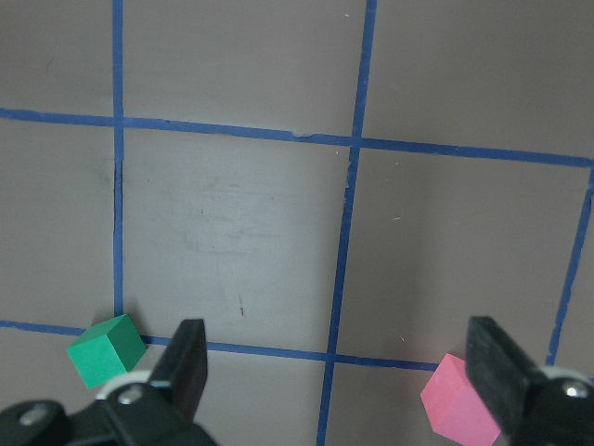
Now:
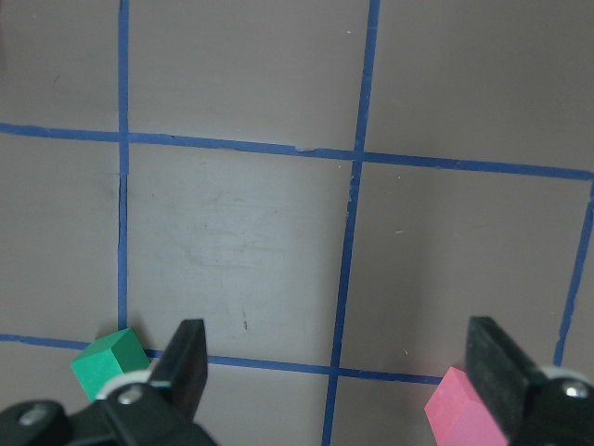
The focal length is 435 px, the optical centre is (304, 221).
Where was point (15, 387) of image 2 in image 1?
[11, 373]
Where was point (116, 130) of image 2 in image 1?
[110, 115]
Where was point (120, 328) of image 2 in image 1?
[116, 314]
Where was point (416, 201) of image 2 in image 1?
[414, 187]
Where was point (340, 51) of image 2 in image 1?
[338, 34]
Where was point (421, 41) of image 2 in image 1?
[421, 24]
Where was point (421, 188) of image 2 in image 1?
[419, 174]
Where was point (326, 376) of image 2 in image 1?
[322, 363]
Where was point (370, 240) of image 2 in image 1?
[368, 226]
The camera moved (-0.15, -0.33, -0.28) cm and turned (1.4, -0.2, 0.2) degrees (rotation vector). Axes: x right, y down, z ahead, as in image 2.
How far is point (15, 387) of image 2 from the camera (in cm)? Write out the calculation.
Same point in image 1: (11, 373)
Lens distortion: small
Corrected for the turn = (11, 373) rotated by (-1.4, 0.2, -0.2) degrees = (11, 386)
Parallax in x = 11 - 15 = -4 px, too small to triangulate
Depth ≈ 49.3 cm
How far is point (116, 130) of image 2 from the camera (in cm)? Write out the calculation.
Same point in image 1: (110, 115)
Lens distortion: small
Corrected for the turn = (110, 115) rotated by (-1.4, 0.2, -0.2) degrees = (113, 127)
Parallax in x = 113 - 116 = -3 px, too small to triangulate
Depth ≈ 43.2 cm
